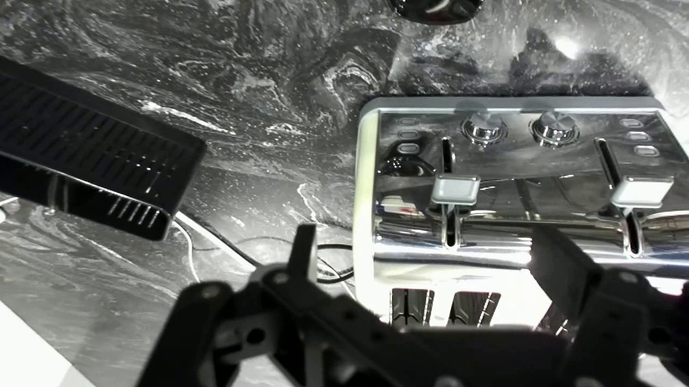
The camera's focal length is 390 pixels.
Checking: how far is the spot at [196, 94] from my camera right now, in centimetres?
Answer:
40.3 cm
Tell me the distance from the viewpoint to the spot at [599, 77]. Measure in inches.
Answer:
13.8 in
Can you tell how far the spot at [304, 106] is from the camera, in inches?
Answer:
15.8 in
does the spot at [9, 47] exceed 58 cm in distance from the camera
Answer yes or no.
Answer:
no
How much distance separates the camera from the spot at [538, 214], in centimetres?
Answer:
29.2 cm
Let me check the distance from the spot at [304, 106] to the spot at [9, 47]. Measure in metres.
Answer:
0.290 m
